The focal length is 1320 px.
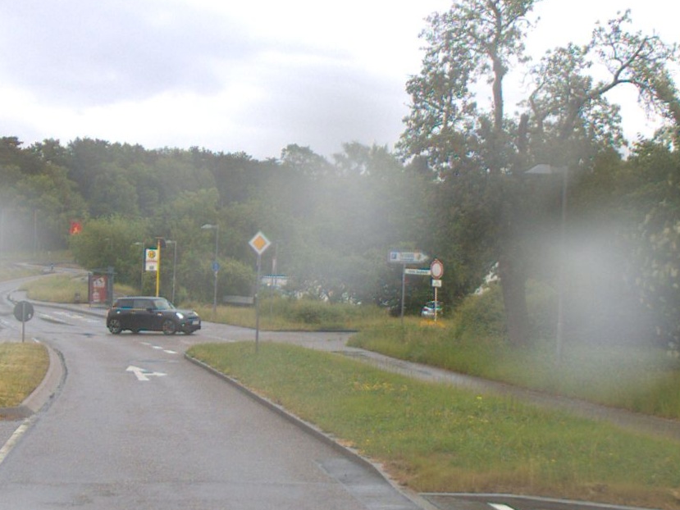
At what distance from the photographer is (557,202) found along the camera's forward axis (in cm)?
3132

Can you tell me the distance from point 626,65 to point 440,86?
16.9 ft

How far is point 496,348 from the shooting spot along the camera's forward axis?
30.1 metres

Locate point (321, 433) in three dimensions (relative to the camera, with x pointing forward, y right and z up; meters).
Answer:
(16.28, -0.24, -2.10)

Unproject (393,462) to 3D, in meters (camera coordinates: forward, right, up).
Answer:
(12.93, 0.51, -1.93)

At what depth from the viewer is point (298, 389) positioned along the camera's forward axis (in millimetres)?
21964

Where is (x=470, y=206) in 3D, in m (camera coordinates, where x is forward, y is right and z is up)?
(29.83, 2.87, 1.01)

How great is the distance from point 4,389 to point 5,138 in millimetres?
4617

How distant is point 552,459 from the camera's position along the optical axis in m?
11.8

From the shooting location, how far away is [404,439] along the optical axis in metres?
14.1

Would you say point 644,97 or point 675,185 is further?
point 644,97

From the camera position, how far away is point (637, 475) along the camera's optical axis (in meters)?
11.1

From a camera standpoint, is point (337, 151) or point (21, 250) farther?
point (337, 151)

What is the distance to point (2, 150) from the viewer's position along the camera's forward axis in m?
19.2

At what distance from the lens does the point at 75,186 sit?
19.4m

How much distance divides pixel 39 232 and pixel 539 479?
10.5 m

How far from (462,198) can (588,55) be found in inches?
185

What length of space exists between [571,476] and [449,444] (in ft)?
8.22

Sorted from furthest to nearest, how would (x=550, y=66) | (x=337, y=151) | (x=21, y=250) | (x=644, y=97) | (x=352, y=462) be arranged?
(x=337, y=151) → (x=550, y=66) → (x=644, y=97) → (x=21, y=250) → (x=352, y=462)

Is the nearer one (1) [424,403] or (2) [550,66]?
(1) [424,403]

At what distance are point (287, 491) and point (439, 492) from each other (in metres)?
1.34

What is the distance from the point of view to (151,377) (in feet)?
93.2

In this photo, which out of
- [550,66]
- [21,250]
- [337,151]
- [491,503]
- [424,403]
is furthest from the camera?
[337,151]
